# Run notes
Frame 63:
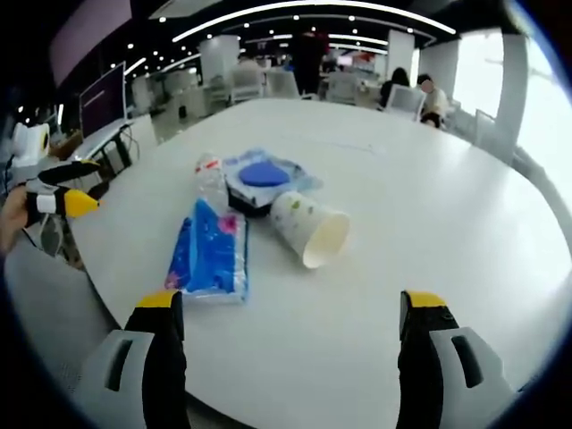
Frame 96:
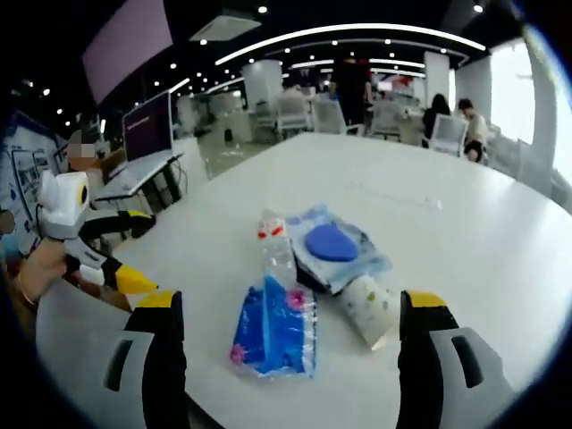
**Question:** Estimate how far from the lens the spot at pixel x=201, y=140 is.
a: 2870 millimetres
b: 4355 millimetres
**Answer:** b

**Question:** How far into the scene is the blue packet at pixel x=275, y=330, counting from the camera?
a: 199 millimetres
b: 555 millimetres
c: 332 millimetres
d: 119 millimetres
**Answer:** a

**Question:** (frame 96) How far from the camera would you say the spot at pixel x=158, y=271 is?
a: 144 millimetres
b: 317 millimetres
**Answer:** b

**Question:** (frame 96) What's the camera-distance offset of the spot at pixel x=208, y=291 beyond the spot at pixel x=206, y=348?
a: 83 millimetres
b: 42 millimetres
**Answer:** a

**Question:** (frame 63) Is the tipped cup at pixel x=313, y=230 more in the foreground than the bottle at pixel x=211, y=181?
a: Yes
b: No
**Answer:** a

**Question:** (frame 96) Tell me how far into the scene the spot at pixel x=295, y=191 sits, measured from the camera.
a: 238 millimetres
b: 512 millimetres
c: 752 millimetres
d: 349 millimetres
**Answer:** b

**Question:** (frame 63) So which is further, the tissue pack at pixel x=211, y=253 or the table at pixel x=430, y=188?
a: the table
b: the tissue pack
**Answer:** a

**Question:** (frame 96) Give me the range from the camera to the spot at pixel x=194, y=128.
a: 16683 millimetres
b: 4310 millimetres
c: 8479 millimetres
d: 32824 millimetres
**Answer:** b

